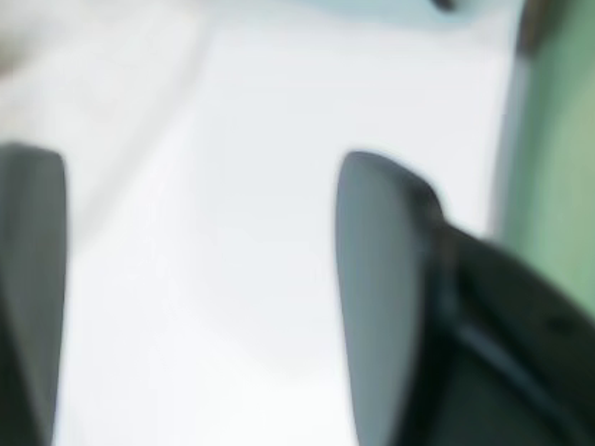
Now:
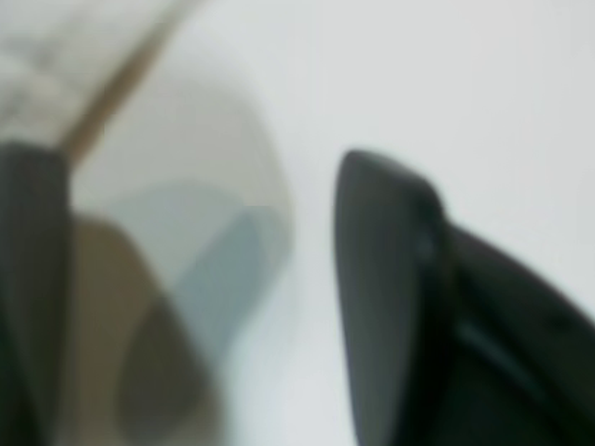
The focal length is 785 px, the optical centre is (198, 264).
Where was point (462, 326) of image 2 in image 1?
on the gripper
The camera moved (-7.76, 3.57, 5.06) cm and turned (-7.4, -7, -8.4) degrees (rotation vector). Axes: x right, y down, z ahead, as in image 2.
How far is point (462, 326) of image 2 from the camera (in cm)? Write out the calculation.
Match in image 1: it moves with the camera, so can't triangulate
Depth ≈ 8.1 cm
